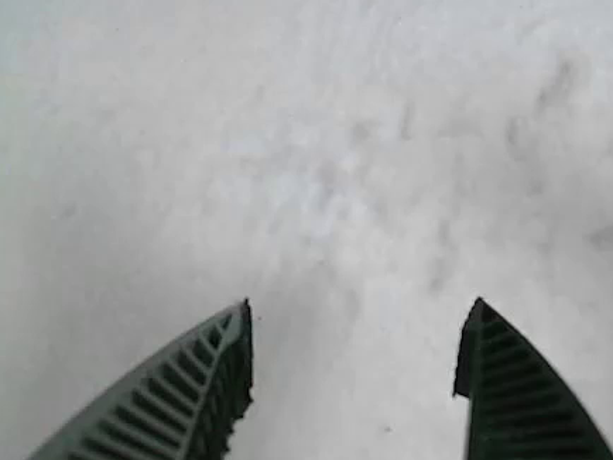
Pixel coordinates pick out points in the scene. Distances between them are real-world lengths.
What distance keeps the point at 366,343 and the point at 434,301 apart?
0.079ft

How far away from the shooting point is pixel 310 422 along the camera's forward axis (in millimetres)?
187

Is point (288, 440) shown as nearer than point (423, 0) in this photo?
Yes

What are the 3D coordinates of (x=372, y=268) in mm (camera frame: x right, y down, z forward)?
(21, 12, 202)

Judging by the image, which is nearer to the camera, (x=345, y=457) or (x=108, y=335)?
(x=345, y=457)

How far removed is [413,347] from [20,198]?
152 mm

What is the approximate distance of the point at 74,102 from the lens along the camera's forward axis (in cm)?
24.8

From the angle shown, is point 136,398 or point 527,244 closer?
point 136,398

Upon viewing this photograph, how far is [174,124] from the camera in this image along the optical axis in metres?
0.236

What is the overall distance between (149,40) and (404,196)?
4.94 inches

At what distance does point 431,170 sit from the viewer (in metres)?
0.212

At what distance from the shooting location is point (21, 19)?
27.2 cm

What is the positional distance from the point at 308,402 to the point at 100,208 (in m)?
0.102

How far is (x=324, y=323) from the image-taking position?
19.8 cm

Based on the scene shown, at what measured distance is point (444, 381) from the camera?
7.30 inches

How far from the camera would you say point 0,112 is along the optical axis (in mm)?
252

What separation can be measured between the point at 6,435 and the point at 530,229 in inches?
6.87

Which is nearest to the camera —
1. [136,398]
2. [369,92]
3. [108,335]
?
[136,398]

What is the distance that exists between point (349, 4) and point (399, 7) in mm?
19

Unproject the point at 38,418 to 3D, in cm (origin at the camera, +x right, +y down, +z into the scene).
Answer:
(-8.4, 5.9, 20.1)

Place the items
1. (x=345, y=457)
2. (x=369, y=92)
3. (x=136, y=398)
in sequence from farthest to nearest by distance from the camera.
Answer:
(x=369, y=92) > (x=345, y=457) > (x=136, y=398)

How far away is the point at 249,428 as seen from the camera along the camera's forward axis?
189mm

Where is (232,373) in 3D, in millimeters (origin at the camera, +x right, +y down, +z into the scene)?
(-13, 25, 114)
